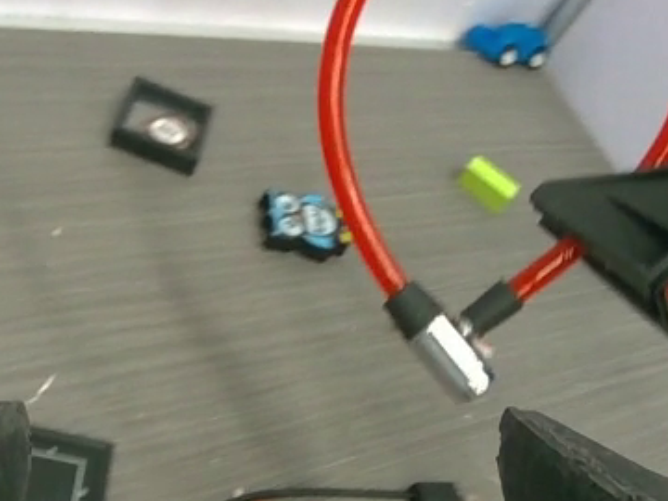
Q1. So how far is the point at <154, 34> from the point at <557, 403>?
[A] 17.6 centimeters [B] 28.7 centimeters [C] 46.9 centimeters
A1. C

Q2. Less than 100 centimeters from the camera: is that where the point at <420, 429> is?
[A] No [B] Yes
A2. B

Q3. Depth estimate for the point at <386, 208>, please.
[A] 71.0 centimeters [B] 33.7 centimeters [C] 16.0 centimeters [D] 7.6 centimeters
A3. A

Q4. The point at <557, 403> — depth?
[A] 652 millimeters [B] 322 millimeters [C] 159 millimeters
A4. A

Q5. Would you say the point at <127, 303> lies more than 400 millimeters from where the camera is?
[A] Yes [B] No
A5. A

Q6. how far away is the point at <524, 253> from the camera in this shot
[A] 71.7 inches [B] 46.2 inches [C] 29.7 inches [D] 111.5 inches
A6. C

